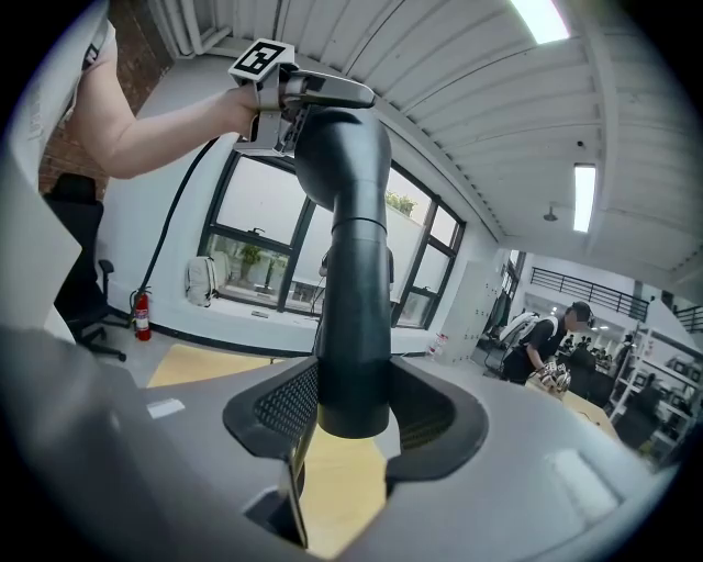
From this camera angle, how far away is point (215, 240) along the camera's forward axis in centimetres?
132.3

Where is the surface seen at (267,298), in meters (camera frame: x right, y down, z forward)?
(-0.953, 0.230, 1.691)

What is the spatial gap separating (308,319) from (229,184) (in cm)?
162.2

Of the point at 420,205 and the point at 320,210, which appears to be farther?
the point at 420,205

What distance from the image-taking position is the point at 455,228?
2784 mm

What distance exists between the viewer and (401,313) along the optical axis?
8.699 feet

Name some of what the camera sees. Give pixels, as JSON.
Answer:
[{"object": "table", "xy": [198, 366]}]

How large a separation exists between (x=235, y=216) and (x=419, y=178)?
2.321 m

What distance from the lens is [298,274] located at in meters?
1.774

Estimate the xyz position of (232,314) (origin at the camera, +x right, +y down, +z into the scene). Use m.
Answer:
(-1.130, 0.347, 1.315)

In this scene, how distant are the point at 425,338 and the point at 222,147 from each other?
3.471 metres

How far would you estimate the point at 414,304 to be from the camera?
9.022 ft

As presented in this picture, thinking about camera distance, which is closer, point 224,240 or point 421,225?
point 224,240

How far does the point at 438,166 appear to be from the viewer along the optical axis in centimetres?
174.1

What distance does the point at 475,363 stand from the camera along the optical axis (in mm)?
2737

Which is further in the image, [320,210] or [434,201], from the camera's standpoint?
[434,201]

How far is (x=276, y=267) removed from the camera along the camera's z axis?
64.95 inches

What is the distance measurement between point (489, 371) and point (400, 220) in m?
3.217
